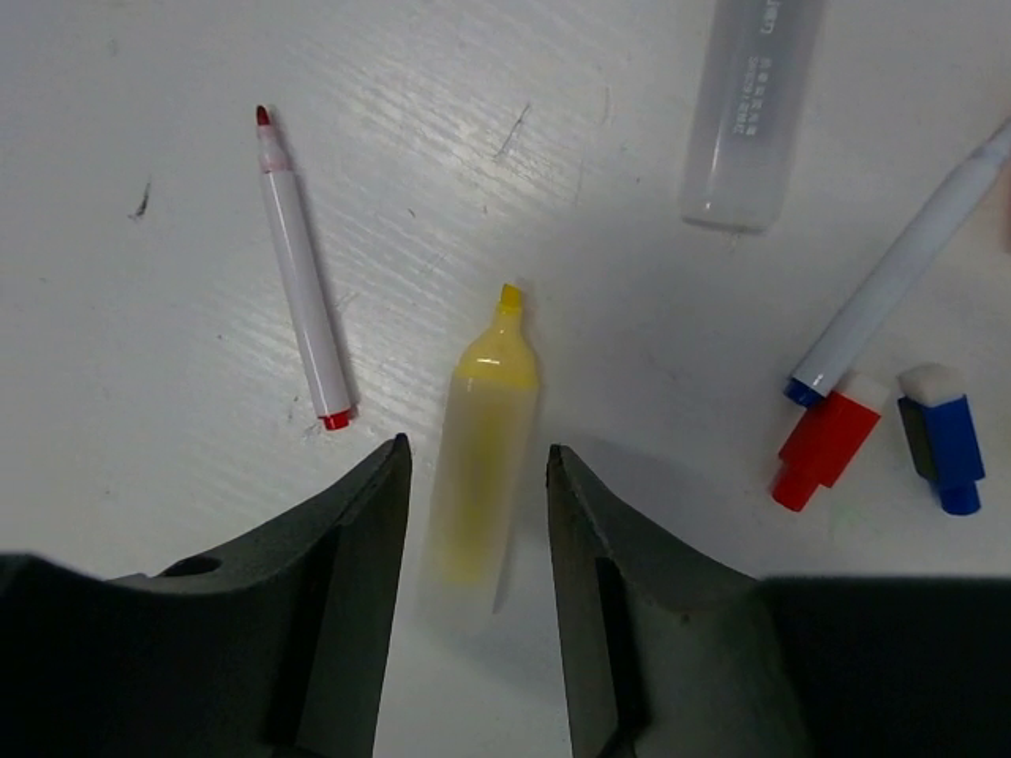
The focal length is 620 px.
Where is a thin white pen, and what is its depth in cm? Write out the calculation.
Location: (310, 316)
Edges: (258, 106), (338, 428)
Apparent size = sqrt((338 - 258)**2 + (428 - 106)**2) = 332 px
Physical size ~ 8.9 cm
Distance from the camera = focal length * physical size / apparent size = 620 * 8.9 / 332 = 16.6 cm
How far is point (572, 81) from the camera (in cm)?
15.8
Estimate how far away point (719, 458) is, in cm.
17.7
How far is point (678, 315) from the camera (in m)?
0.169
